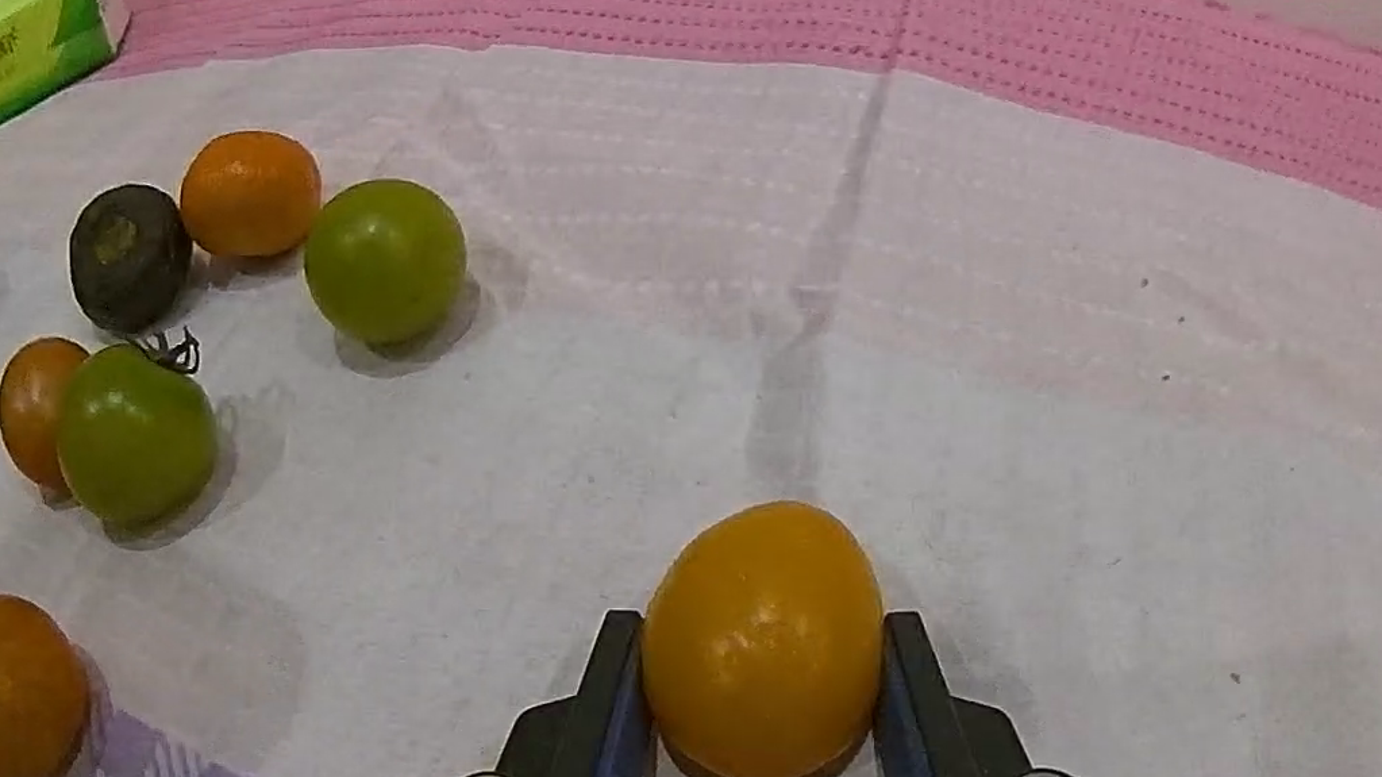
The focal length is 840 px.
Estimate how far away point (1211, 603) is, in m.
0.132
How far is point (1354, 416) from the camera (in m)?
0.161
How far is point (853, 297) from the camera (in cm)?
18.1
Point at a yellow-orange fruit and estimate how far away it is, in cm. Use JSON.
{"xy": [761, 641], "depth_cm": 9.9}
